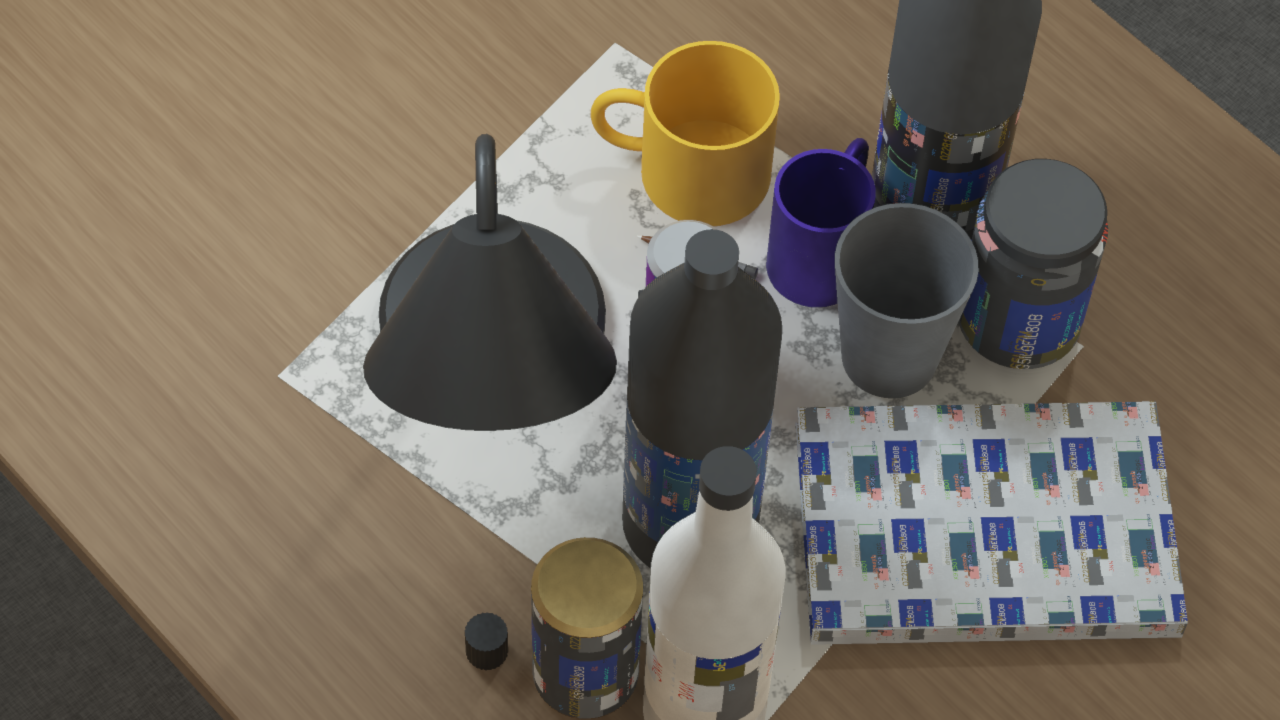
Operator: The cup at (901, 283) or the book at (987, 523): which one's larger?
Robot: book
Operator: Before the grasp: does the cup at (901, 283) fit within a 0.4 ft grip aperture? True or false?
Robot: true
Operator: How far is the book at (987, 523) from where the picture was taken (feet)? Leave out the unit.
Robot: 6.2
Operator: Tell me the distance between the camera and the cup at (901, 283). (Unit: feet) Leave out the unit.
Robot: 6.4
